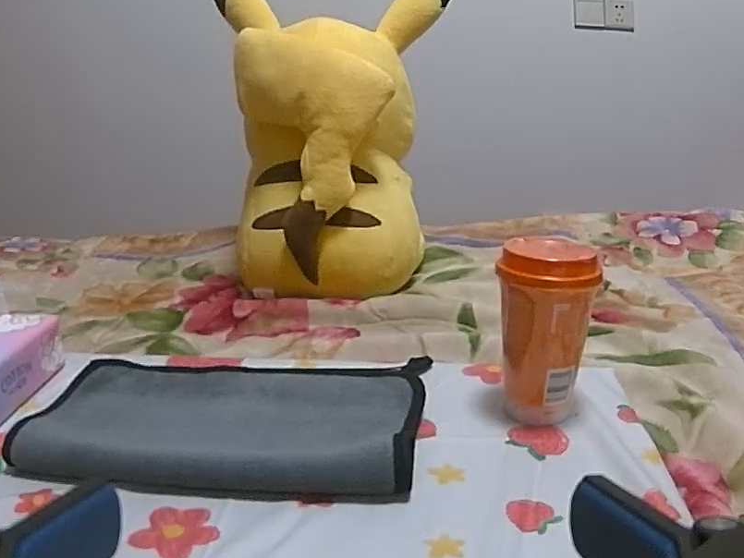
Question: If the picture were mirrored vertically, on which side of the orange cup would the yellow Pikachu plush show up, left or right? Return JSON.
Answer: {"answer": "left"}

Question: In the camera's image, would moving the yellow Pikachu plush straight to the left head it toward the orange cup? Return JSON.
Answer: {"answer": "no"}

